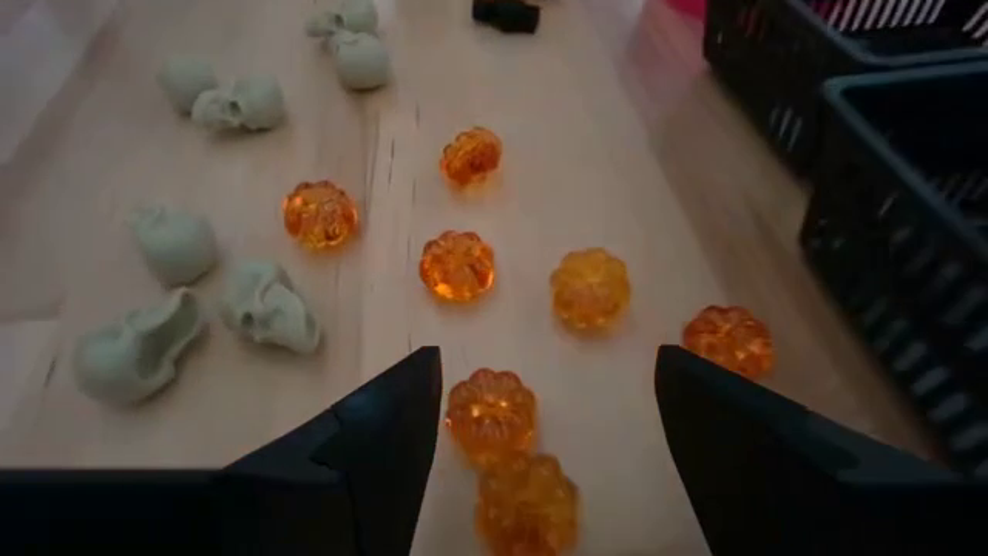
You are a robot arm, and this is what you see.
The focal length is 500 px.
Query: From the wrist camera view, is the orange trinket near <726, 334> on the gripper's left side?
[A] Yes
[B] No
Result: [B] No
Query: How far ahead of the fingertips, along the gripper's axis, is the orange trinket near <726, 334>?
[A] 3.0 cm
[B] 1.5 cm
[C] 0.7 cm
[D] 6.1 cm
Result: [A] 3.0 cm
